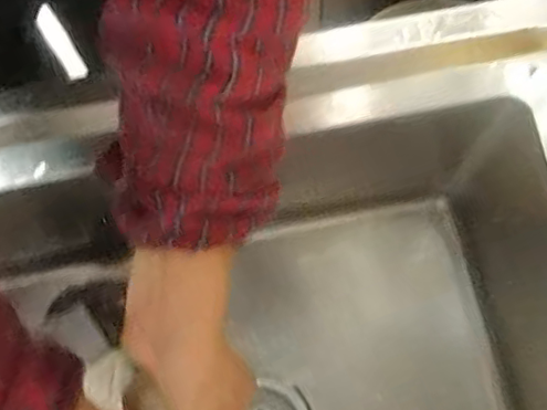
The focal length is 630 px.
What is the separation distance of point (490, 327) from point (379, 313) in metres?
0.12

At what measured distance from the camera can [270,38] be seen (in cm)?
31.3

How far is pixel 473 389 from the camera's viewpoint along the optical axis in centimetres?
62.1

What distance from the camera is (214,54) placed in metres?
0.31

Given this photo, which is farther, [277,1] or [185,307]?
[185,307]

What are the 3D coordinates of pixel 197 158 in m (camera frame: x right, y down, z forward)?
(-0.038, -0.023, 0.321)

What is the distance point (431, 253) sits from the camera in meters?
0.66

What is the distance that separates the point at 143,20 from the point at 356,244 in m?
0.43

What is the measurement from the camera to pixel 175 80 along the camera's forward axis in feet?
1.03

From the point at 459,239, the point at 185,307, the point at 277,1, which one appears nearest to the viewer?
the point at 277,1

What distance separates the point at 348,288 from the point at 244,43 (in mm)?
419

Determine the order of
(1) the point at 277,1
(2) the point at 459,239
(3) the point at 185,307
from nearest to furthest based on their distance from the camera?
(1) the point at 277,1
(3) the point at 185,307
(2) the point at 459,239

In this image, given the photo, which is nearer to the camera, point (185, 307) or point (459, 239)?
point (185, 307)

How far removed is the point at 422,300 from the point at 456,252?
61 mm

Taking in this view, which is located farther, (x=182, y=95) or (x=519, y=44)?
(x=519, y=44)

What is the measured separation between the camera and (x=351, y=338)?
67.5 centimetres

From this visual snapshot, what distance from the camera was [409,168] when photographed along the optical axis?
65.9 centimetres

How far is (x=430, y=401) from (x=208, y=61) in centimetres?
46.7

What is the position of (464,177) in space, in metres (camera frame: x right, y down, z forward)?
(0.185, -0.027, 0.606)

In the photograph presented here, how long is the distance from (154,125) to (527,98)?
0.27m

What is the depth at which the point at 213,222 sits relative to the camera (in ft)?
1.08

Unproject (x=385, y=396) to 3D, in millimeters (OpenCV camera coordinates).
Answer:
(118, 201, 655)

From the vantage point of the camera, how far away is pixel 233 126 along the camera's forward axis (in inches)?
12.57
